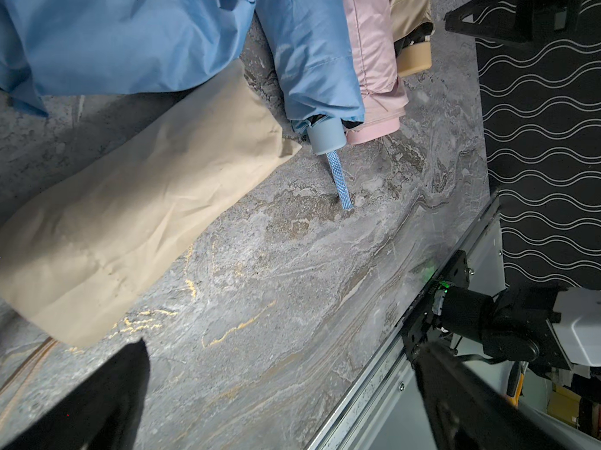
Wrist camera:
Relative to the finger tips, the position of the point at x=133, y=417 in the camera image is lower.
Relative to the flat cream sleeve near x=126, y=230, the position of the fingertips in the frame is lower.
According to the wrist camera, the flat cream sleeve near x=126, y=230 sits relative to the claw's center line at 1.0 centimetres up.
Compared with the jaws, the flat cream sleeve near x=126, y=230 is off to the left.
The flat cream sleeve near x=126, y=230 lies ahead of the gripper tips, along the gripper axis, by 5.8 centimetres.
